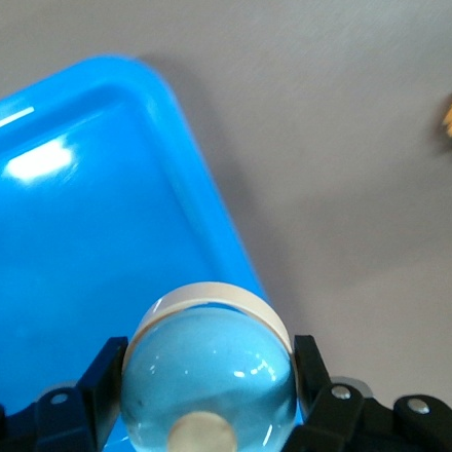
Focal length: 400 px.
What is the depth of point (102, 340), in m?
0.274
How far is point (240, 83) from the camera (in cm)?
23.7
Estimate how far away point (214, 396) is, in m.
0.114
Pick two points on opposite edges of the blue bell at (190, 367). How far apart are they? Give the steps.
Real size ≈ 5.6 cm
Opposite edges: (122, 367), (295, 367)
Size in the image = 295 - 122 = 173 px
